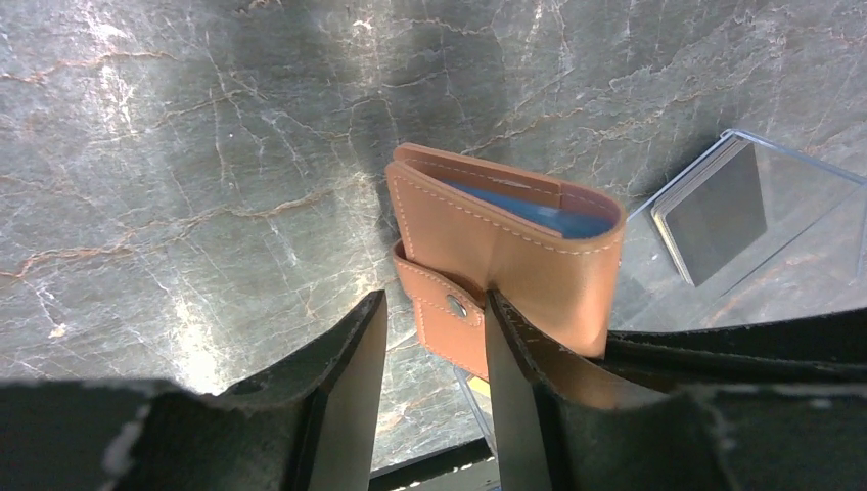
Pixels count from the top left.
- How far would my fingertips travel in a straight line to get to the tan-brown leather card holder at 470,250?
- Distance is 2.5 cm.
